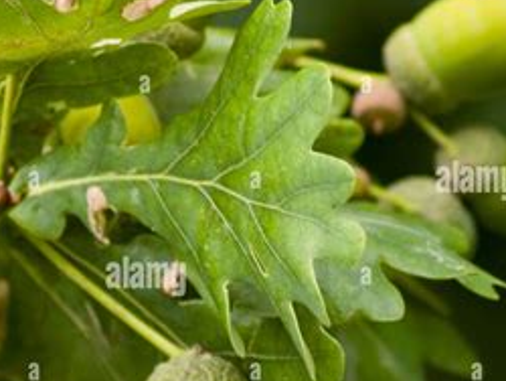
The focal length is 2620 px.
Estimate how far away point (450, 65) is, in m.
0.49
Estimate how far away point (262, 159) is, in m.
0.42
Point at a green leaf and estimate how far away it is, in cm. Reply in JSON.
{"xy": [223, 185], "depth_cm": 42.9}
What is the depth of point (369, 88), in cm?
49.3
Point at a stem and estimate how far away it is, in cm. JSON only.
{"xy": [106, 298], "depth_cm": 44.5}
